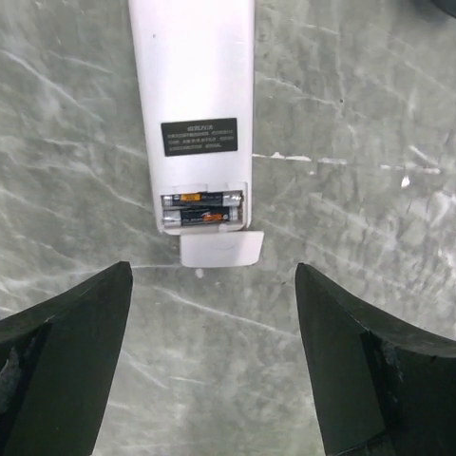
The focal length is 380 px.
longest side of the black label at pixel 199,137 ... 0.036 meters
